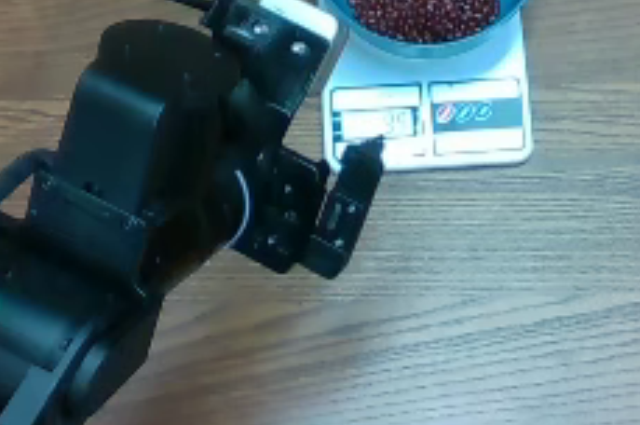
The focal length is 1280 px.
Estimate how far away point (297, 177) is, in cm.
60.6
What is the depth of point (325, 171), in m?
0.606
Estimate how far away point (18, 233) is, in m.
0.516
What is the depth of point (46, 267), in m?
0.480
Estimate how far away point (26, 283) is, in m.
0.470
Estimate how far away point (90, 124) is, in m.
0.485
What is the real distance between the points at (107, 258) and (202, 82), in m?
0.080
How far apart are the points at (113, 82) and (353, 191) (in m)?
0.179
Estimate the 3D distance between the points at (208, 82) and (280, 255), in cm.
15.2
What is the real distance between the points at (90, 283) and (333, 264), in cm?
18.0
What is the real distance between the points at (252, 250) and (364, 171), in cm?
6.8
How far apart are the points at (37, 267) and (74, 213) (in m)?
0.031
